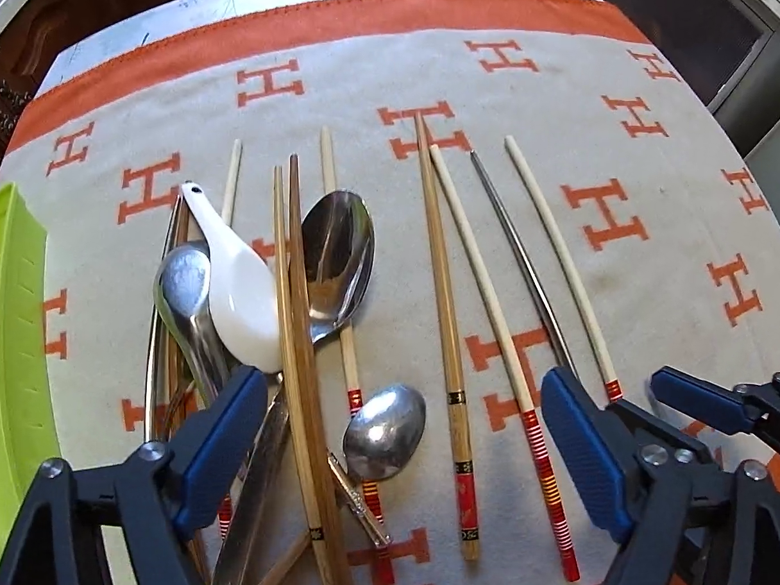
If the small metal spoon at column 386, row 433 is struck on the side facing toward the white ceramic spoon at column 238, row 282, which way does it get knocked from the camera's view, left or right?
right
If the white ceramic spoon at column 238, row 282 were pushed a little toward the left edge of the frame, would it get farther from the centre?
yes
